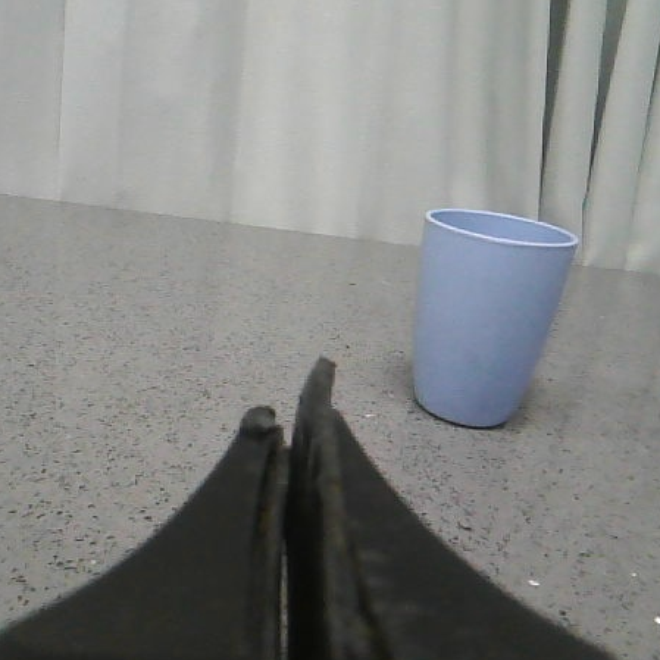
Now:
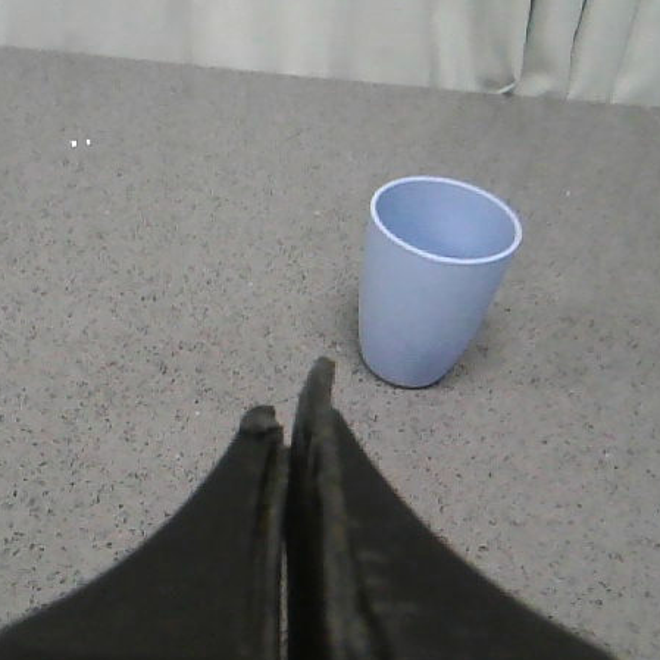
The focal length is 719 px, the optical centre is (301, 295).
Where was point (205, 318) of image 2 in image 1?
[249, 365]
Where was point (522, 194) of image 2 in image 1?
[557, 315]
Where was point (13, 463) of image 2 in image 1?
[43, 448]
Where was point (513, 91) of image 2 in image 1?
hidden
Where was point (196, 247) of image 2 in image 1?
[238, 321]
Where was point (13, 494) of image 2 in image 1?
[41, 471]
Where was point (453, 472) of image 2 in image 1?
[534, 492]
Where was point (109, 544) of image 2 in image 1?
[147, 517]
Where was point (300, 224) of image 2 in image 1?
[340, 315]
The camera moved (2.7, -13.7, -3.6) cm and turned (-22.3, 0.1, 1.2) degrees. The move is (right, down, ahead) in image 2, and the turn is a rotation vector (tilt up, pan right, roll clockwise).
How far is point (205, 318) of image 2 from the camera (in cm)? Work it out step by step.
Same point in image 1: (249, 365)
Lens distortion: small
Without the rotation = (249, 365) rotated by (22.3, -0.1, -1.2) degrees = (244, 80)
Disparity in y = 80 - 318 = -238 px
Pixels from centre = 80 - 295 = -215 px
Depth = (focal length * move down - pixels from centre * move ahead) / disparity = (719 * (-13.7) - (-215) * (-3.6)) / (-238) = (-9850.3 - 774) / (-238) = -10624.3 / (-238) = 44.6 cm
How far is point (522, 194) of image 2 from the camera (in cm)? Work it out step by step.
Same point in image 1: (557, 315)
Lens distortion: small
Without the rotation = (557, 315) rotated by (22.3, -0.1, -1.2) degrees = (571, 17)
Disparity in y = 17 - 194 = -177 px
Pixels from centre = 17 - 295 = -278 px
Depth = (focal length * move down - pixels from centre * move ahead) / disparity = (719 * (-13.7) - (-278) * (-3.6)) / (-177) = (-9850.3 - 1000.8) / (-177) = -10851.1 / (-177) = 61.3 cm
